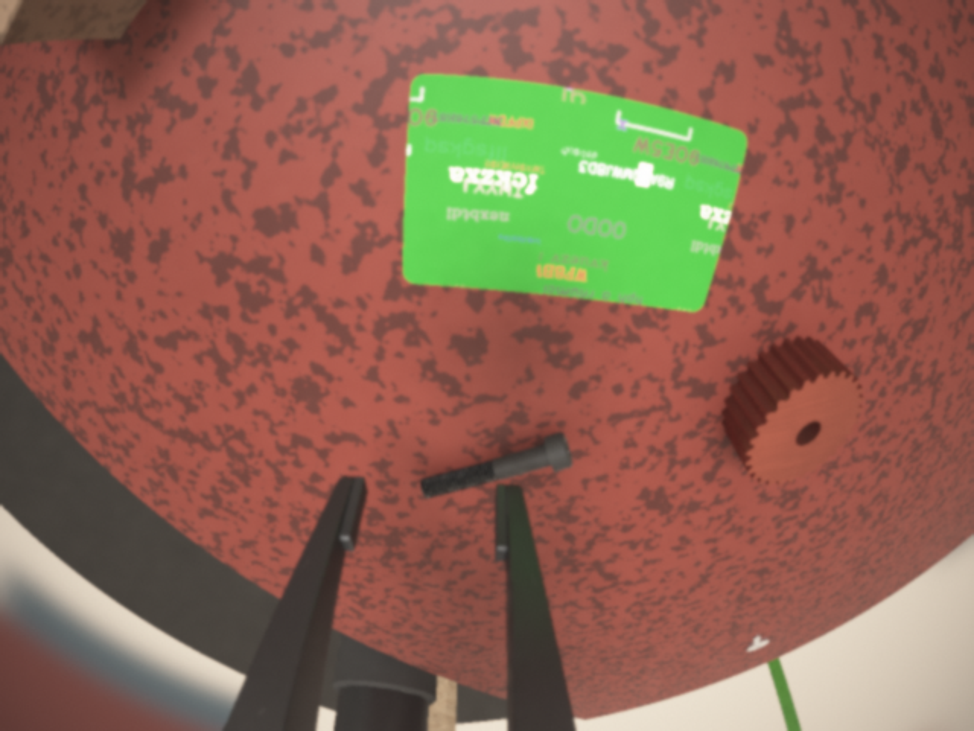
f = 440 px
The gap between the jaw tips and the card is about 0.077 m.
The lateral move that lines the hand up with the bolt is 0.017 m to the right.
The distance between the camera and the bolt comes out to 0.142 m.
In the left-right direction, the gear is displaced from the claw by 0.104 m to the right.
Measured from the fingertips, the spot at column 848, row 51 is 0.166 m away.
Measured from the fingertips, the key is 0.411 m away.
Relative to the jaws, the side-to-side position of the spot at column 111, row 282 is 0.116 m to the left.
